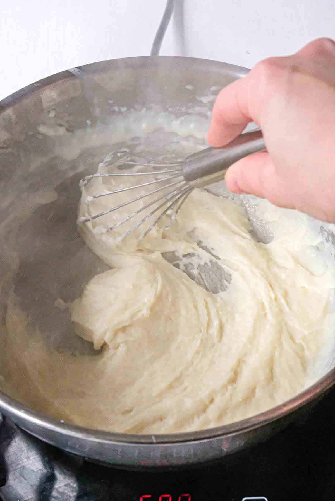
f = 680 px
The segment joining the surface at column 314, row 102 and the stainless steel whisk handle near column 219, row 159 has a length of 0.11 m.
Measured from the camera, the surface at column 314, row 102 is 0.35 m away.
In this image, the depth of the stainless steel whisk handle near column 219, row 159 is roughly 0.45 m.
The surface at column 143, row 359 lies at roughly 0.56 m from the camera.
In camera coordinates, the surface at column 179, row 96 has a depth of 0.61 m.
Along the camera's viewing axis, the surface at column 107, row 249 is 0.63 m out.
The vector from the surface at column 179, row 96 to the surface at column 143, row 359 has a length of 0.24 m.
